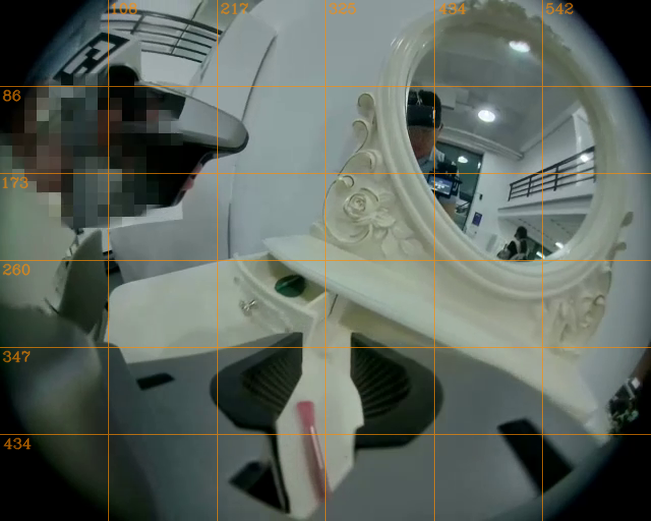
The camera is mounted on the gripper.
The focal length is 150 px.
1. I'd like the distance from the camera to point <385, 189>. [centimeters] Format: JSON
{"answer_cm": 24.5}
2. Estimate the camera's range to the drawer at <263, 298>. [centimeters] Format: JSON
{"answer_cm": 17.5}
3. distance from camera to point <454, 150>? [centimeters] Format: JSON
{"answer_cm": 19.5}
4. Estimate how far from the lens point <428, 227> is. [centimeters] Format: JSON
{"answer_cm": 20.7}
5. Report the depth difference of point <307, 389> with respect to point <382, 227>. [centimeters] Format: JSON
{"answer_cm": -11.1}
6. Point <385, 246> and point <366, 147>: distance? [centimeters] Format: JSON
{"answer_cm": 18.8}
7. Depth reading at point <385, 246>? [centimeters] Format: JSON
{"answer_cm": 26.5}
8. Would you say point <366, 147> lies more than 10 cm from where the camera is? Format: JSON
{"answer": true}
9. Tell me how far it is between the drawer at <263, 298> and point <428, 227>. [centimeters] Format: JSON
{"answer_cm": 25.3}
